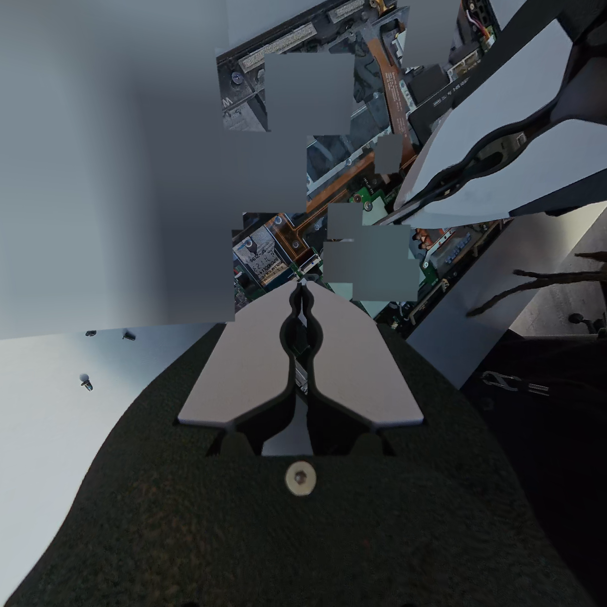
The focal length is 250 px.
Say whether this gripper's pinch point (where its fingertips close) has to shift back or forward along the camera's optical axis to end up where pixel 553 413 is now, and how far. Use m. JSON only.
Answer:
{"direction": "forward", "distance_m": 0.051}

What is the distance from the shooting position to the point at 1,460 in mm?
122

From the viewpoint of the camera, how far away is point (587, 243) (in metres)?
1.834

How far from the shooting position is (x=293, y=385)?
0.073 metres

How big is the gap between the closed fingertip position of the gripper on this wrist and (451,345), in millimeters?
173

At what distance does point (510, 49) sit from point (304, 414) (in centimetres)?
22.0

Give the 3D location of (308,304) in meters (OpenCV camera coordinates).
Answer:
(0.002, 0.000, 0.112)

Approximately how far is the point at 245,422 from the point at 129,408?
0.031 m

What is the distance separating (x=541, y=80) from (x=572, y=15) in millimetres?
19

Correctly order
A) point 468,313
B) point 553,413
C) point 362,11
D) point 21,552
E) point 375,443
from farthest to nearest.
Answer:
1. point 468,313
2. point 553,413
3. point 362,11
4. point 21,552
5. point 375,443

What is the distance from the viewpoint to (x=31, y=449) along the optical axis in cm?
12.6

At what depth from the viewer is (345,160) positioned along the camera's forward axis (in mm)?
172

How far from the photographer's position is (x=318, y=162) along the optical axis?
166mm

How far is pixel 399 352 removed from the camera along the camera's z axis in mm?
83

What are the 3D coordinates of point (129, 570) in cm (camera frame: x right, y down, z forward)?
(-2.6, 4.0, 3.8)

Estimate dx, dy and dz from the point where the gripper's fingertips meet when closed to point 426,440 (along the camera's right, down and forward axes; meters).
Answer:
(0.029, 0.042, -0.084)

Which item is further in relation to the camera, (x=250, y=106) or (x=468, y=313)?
(x=468, y=313)

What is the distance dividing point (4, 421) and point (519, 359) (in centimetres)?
37.8

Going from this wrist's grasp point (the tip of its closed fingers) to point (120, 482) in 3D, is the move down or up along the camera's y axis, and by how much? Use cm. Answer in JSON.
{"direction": "down", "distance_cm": 4.6}

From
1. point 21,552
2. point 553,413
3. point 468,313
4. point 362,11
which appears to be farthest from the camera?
point 468,313

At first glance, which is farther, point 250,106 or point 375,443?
point 250,106

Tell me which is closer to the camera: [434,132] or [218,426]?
[218,426]

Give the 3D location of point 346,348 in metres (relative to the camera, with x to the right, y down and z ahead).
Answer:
(0.014, 0.015, 0.084)

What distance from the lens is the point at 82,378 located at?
5.20 inches

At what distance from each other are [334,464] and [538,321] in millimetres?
2190

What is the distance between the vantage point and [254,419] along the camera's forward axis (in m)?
0.065

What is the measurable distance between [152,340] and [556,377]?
0.314m
